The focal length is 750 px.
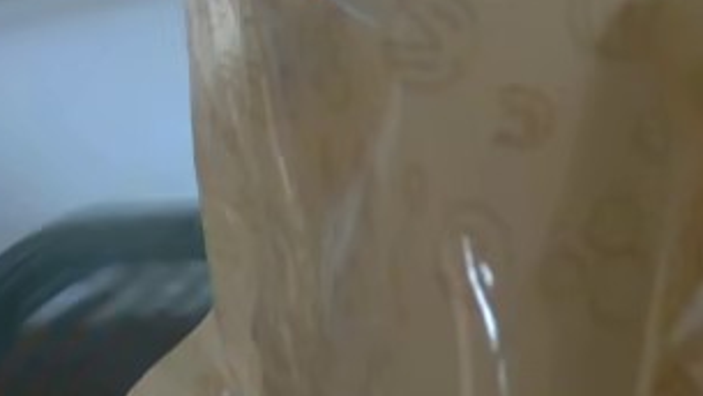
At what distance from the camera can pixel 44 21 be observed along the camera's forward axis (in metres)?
0.603

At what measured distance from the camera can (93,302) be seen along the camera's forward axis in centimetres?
56.5

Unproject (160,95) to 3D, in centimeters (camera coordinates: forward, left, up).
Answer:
(62.1, 14.5, 7.9)

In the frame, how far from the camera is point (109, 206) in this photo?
2.453 feet

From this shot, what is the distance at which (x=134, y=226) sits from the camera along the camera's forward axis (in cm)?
51.9

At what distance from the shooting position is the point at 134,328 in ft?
1.901

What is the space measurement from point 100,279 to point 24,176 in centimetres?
25.2

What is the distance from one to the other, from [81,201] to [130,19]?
0.789ft

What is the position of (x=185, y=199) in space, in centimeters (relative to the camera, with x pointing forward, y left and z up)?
(70.6, 14.5, -0.2)

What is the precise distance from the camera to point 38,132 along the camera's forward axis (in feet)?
2.297

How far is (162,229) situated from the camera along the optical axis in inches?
19.89

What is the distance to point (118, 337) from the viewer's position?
584 mm

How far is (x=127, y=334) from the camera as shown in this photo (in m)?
0.583

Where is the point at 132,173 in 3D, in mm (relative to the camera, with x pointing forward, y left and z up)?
(704, 189, 20)
